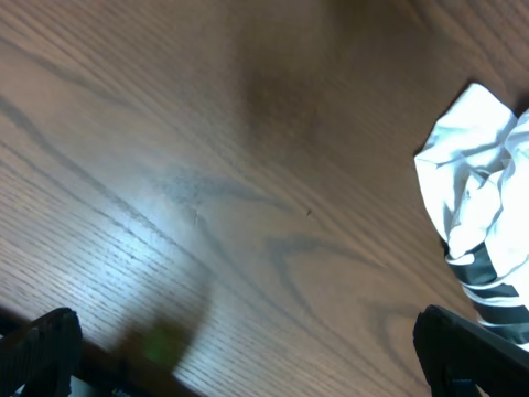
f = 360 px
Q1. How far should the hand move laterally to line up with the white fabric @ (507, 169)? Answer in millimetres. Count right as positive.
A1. 219

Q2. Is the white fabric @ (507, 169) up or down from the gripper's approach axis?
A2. down

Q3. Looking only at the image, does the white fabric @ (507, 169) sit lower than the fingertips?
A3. no

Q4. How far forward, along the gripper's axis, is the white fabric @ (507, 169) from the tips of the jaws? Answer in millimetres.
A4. 211

